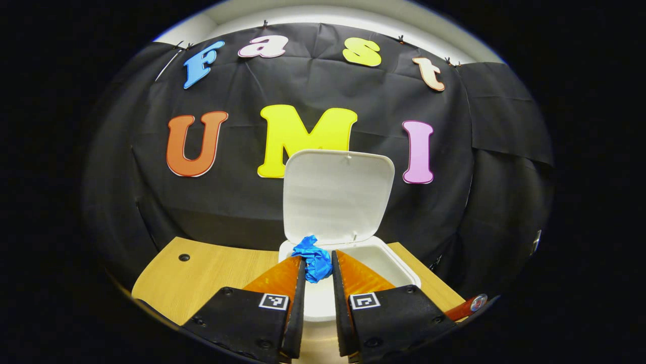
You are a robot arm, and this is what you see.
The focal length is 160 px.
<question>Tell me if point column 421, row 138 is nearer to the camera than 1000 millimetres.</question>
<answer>Yep</answer>
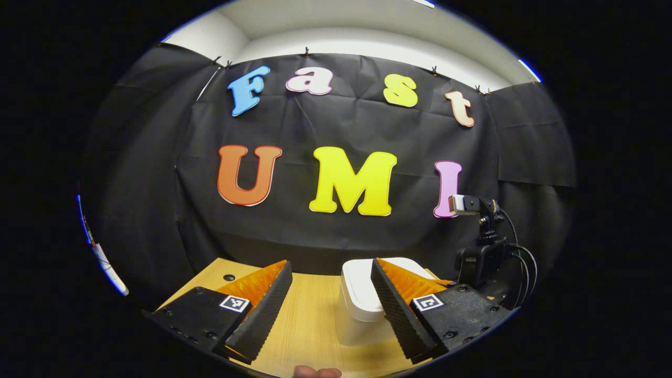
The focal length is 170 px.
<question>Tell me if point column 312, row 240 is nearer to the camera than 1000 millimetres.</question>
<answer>Yep</answer>
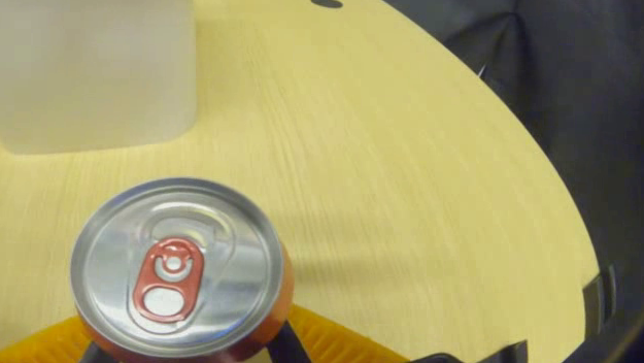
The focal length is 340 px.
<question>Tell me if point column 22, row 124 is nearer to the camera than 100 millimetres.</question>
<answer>Nope</answer>
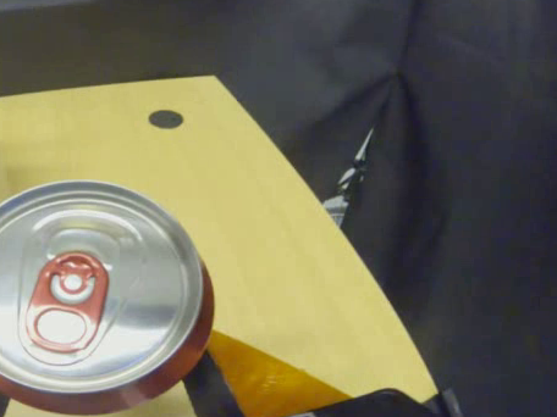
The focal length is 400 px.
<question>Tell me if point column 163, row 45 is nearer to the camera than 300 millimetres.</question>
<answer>Nope</answer>
